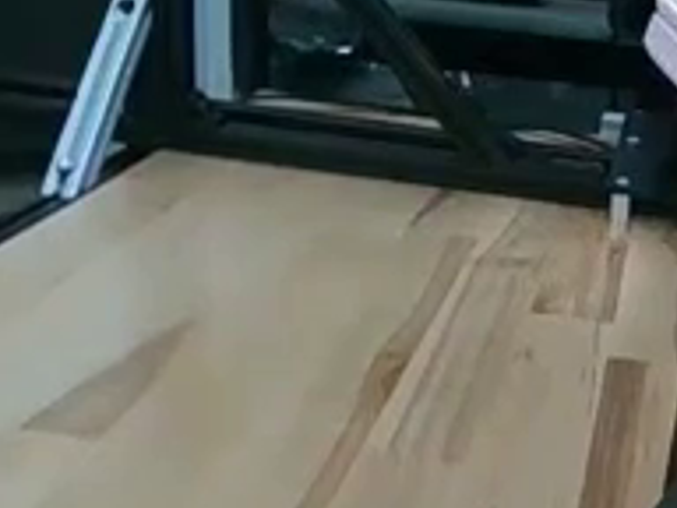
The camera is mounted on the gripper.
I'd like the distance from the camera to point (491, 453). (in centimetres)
45.9
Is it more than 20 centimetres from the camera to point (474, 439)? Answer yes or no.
yes
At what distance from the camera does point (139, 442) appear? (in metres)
0.467
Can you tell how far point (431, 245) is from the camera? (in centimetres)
67.3
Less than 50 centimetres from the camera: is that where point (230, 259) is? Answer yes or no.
no
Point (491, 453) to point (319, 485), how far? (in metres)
0.070
